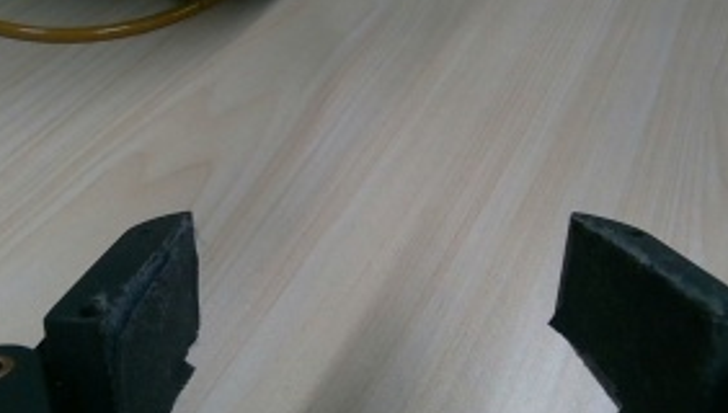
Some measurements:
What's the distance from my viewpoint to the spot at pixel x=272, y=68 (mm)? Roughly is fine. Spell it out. Two hundred twenty-seven millimetres.
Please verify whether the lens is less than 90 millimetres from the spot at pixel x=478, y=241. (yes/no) No.
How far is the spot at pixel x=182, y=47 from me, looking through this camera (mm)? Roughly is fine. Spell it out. Two hundred twenty-seven millimetres.
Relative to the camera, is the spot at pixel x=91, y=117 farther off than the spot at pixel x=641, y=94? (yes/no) No.
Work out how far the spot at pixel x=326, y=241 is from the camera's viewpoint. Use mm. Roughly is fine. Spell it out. One hundred eighty-six millimetres.
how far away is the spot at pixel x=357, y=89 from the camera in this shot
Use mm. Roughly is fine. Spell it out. Two hundred twenty-six millimetres.
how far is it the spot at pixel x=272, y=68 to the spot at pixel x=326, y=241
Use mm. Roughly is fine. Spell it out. Eighty-three millimetres.
